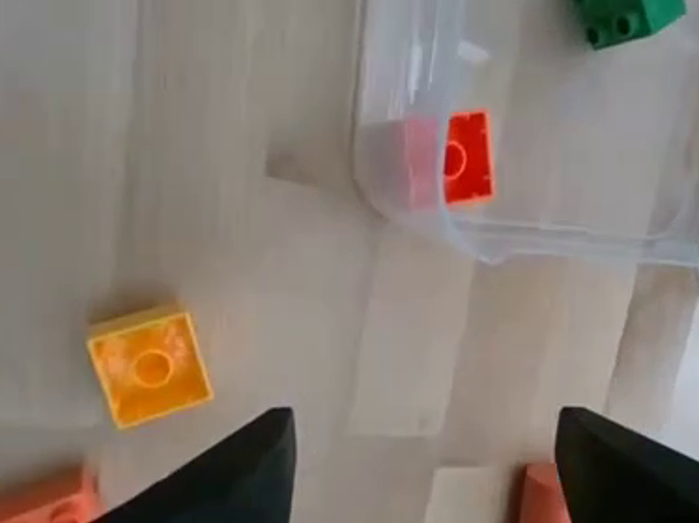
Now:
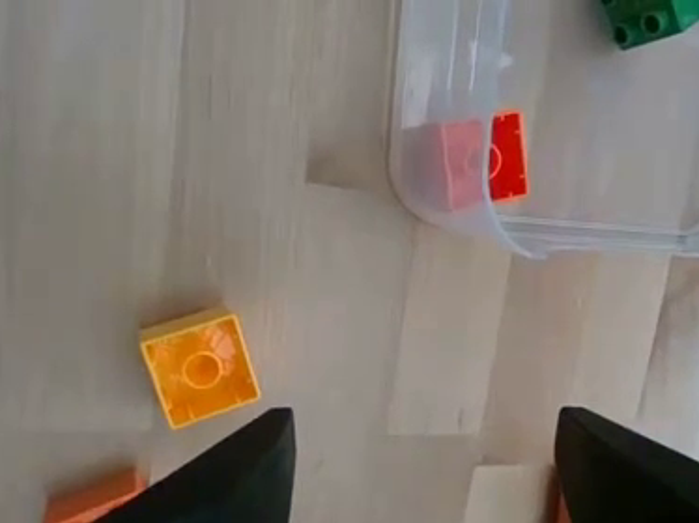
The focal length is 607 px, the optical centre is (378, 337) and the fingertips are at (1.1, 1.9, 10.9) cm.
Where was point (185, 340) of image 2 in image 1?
[136, 338]
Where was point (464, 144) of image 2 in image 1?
[425, 144]
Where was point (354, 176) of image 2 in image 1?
[315, 172]
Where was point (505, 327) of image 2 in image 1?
[469, 329]
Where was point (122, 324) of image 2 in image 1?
[69, 320]
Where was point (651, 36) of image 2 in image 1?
[622, 37]
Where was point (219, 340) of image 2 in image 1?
[170, 338]
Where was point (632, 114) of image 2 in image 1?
[602, 116]
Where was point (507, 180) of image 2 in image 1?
[471, 181]
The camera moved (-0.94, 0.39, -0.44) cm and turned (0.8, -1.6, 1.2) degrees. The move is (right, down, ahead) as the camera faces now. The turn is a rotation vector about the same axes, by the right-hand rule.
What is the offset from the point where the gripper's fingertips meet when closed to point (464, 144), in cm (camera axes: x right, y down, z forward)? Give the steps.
In image 1: (425, 144)
Lens distortion: small
Corrected for the turn = (425, 144) rotated by (-0.8, 1.6, -1.2) degrees = (438, 152)
Parallax in x = 438 − 464 = -26 px
Pixels from centre = 438 − 378 = 60 px
Depth = (focal length × move right − pixels from centre × move ahead) / parallax = (607 × (-0.94) − 60 × (-0.44)) / (-26) = (-570.58 − (-26.4)) / (-26) = -544.18 / (-26) = 20.9 cm
Right of the camera = (x − centre x) × depth / focal length = (464 − 378) × 20.9 / 607 = 3.0 cm
Down from the camera = (y − centre y) × depth / focal length = (144 − 337) × 20.9 / 607 = -6.6 cm
Offset = (right, down, depth) − fingertips = (3.0, -6.6, 20.9) − (1.1, 1.9, 10.9) = (1.9, -8.5, 10.0) cm
Would the fingertips close on that exact spot? no
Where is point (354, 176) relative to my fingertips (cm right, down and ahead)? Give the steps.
In image 1: (315, 172)
Lens distortion: small
Corrected for the turn = (315, 172) rotated by (-0.8, 1.6, -1.2) degrees = (329, 183)
Parallax in x = 329 − 354 = -25 px
Pixels from centre = 329 − 378 = -49 px
Depth = (focal length × move right − pixels from centre × move ahead) / parallax = (607 × (-0.94) − (-49) × (-0.44)) / (-25) = (-570.58 − 21.56) / (-25) = -592.14 / (-25) = 23.7 cm
Right of the camera = (x − centre x) × depth / focal length = (354 − 378) × 23.7 / 607 = -0.9 cm
Down from the camera = (y − centre y) × depth / focal length = (176 − 337) × 23.7 / 607 = -6.3 cm
Offset = (right, down, depth) − fingertips = (-0.9, -6.3, 23.7) − (1.1, 1.9, 10.9) = (-2.0, -8.2, 12.8) cm
Would the fingertips close on that exact spot? no
